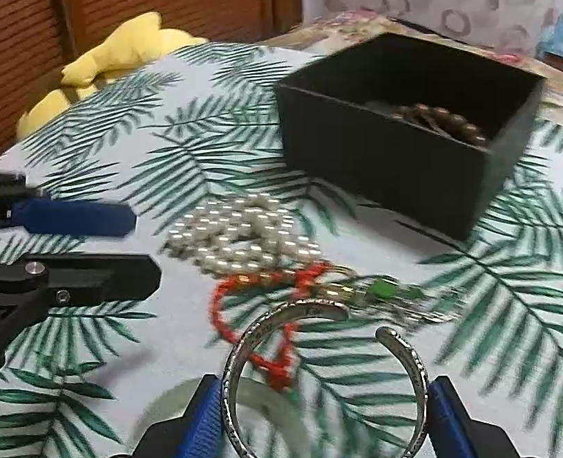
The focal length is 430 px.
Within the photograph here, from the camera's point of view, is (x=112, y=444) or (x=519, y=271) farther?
(x=519, y=271)

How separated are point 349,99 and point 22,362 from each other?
269mm

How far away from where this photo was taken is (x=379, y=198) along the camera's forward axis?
23.1cm

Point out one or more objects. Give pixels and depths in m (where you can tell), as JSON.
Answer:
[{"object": "yellow soft toy", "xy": [121, 49], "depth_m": 0.688}, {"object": "green-stone chain", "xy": [384, 291]}]

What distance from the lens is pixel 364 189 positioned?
0.236 metres

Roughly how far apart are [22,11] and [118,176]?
2.654ft

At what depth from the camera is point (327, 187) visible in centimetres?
25.1

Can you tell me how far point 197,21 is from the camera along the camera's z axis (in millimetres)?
1140

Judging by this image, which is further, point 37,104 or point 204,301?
point 37,104

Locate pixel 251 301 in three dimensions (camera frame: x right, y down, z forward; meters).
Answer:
(-0.014, 0.033, 0.195)

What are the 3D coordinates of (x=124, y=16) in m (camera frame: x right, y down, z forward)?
(-0.407, -0.546, 0.943)

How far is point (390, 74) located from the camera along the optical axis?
309 mm

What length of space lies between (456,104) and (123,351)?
26.8cm

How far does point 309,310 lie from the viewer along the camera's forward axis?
0.134 meters

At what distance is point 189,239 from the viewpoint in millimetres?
223

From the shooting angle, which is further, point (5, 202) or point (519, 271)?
point (519, 271)

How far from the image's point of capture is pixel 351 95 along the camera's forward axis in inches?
11.78

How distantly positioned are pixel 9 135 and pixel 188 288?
917mm
